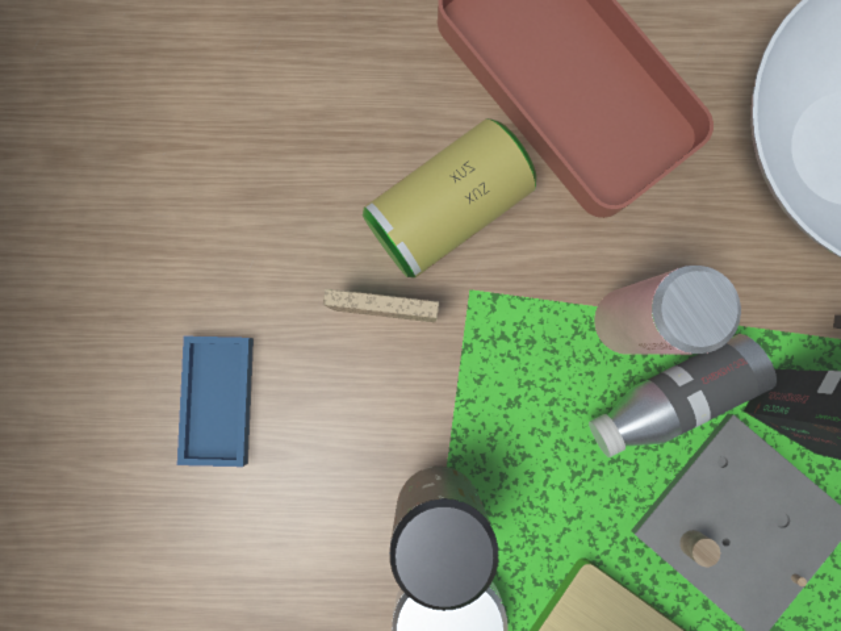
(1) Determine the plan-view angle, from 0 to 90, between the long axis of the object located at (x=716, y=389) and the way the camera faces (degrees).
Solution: 64°.
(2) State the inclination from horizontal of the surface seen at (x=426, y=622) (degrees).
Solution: 0°.
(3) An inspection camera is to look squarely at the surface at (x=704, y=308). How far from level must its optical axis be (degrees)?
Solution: 90°.
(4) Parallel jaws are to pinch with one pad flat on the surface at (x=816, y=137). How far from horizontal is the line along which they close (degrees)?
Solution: 90°.
